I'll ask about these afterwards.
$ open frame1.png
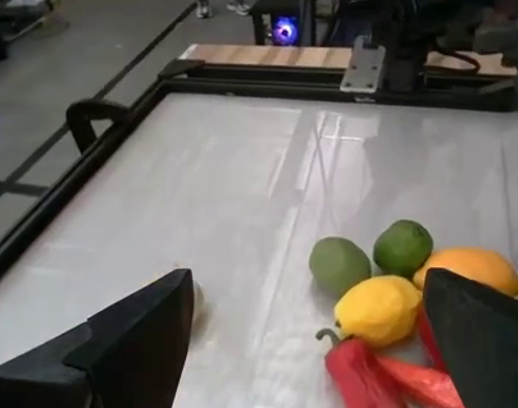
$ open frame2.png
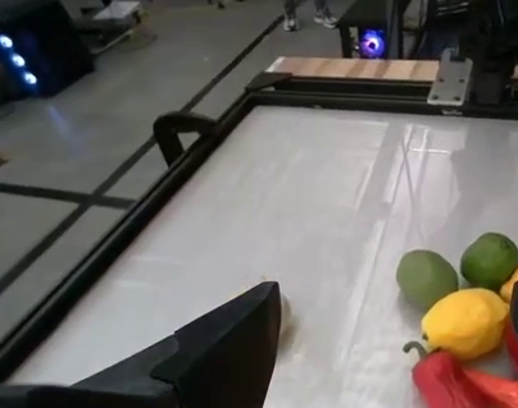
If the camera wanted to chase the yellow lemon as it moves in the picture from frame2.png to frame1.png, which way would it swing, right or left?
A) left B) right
A)

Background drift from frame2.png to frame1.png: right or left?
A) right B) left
B)

